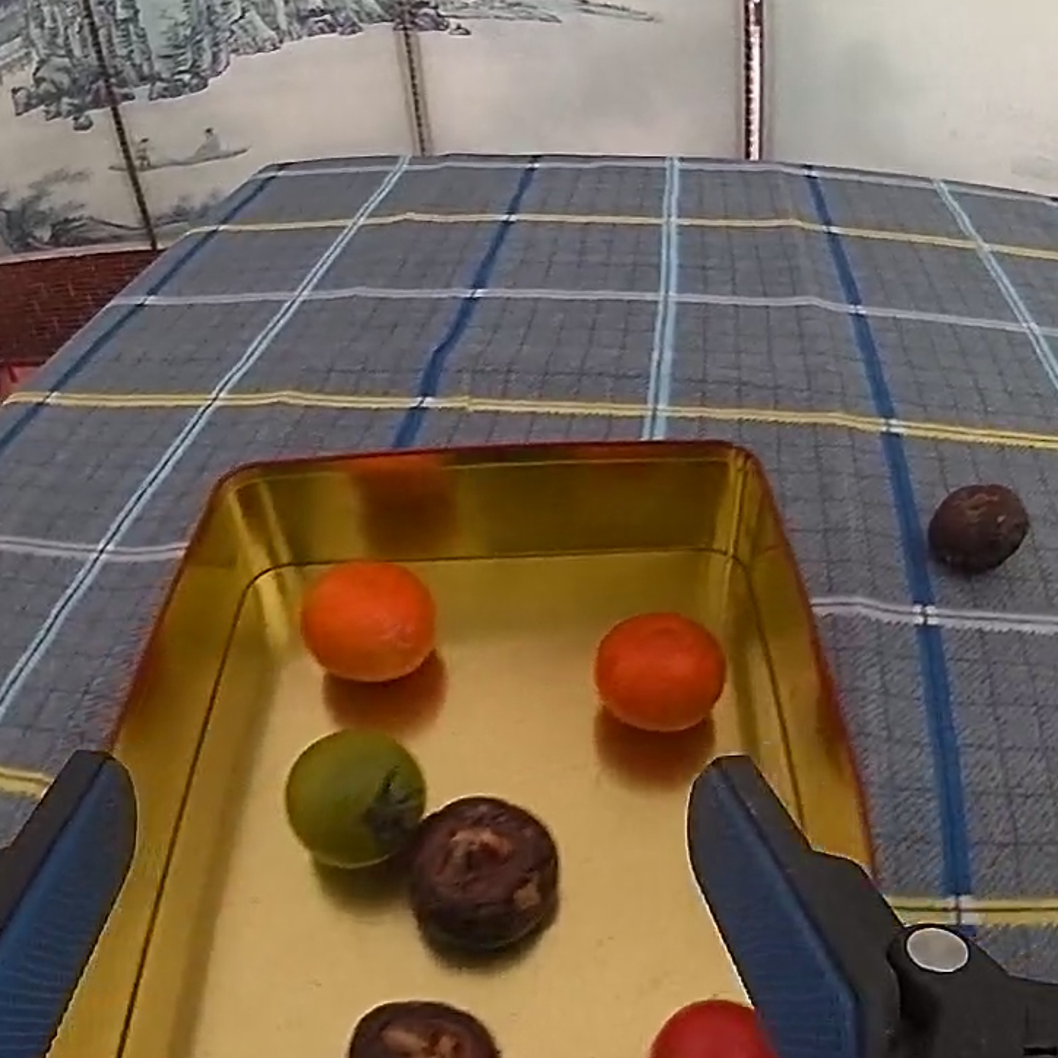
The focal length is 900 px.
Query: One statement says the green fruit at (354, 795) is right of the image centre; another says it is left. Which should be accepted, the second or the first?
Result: The second.
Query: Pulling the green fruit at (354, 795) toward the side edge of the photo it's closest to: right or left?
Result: Left.
